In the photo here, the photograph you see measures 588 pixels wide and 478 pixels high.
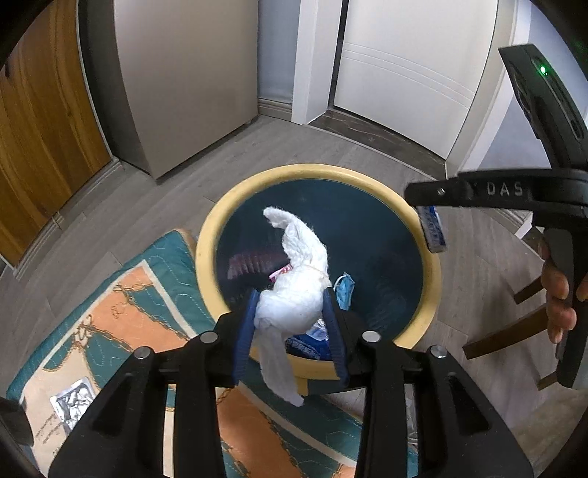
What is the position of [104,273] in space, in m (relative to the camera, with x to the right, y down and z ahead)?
(-0.508, 0.086, 0.455)

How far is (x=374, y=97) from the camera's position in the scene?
945 millimetres

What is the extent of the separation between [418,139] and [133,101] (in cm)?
121.6

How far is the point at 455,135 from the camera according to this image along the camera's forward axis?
789mm

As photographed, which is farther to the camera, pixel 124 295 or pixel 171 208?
pixel 171 208

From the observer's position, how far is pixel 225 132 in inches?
31.13

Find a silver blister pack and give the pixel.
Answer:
(74,401)

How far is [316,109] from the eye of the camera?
96.7 centimetres

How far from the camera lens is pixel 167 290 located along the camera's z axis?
8.16 inches

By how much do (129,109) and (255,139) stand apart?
0.51 meters

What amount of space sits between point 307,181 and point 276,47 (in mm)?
835

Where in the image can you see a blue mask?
[346, 291]

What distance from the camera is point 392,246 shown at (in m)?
0.29

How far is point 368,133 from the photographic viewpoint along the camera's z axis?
954 mm

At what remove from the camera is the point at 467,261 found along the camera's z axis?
21.57 inches

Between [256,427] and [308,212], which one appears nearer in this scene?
[256,427]

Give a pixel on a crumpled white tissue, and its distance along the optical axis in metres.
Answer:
(294,298), 0.118 metres

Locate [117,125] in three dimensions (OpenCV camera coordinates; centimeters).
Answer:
(-57.9, -38.5, 50.9)

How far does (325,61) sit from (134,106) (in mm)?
825

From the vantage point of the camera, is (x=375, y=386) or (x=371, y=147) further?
(x=371, y=147)
